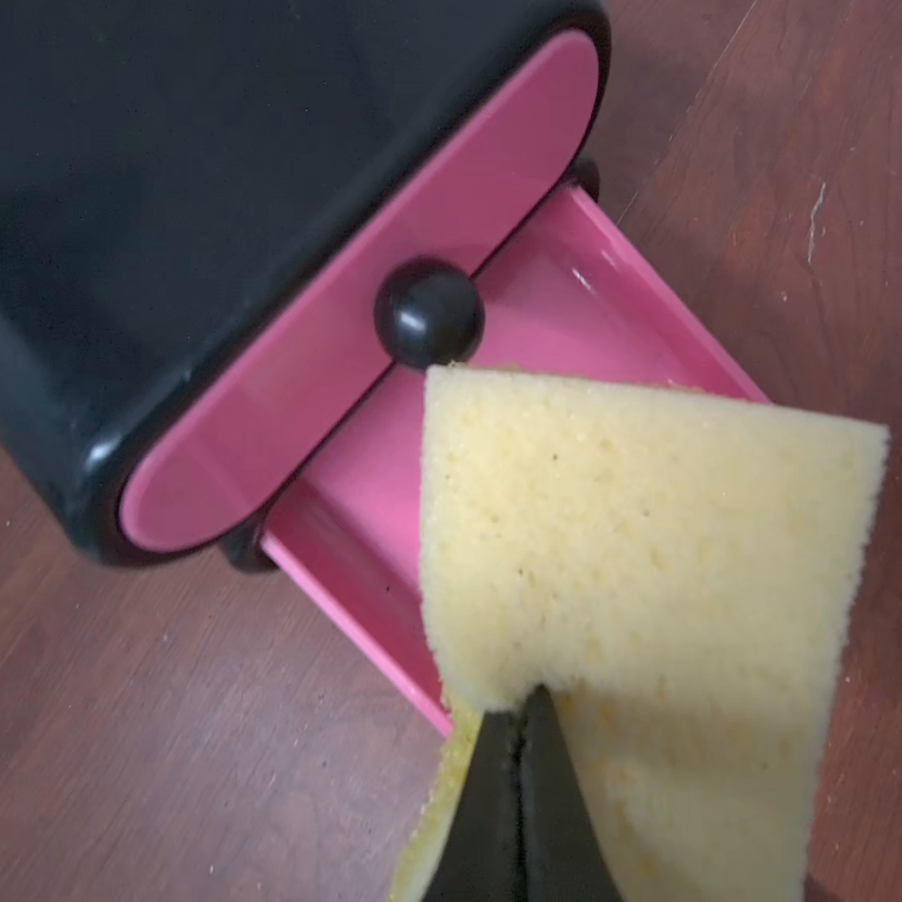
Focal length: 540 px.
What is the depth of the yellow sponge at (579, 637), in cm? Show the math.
Actual size ≈ 6.7 cm
Endpoints: (423, 620), (840, 666)
Size in pixels = √((840 - 423)² + (666 - 620)²) = 420 px
Depth = focal length · actual size / size in pixels = 540 · 6.7 / 420 = 8.6 cm
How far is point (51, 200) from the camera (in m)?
0.12
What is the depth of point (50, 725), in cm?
27.0
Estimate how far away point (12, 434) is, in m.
0.12
